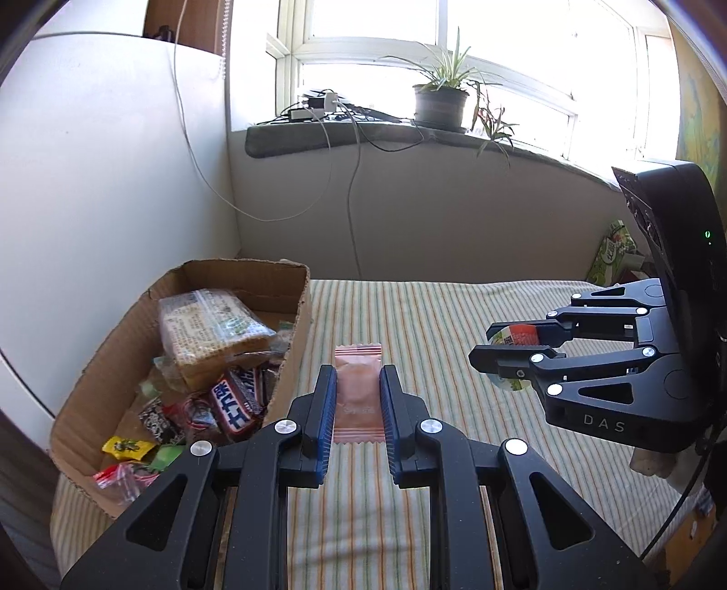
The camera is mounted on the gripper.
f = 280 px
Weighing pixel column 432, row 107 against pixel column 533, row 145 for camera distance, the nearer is pixel column 432, row 107.
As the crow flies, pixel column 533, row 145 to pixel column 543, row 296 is 1.42m.
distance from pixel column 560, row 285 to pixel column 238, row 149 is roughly 0.72m
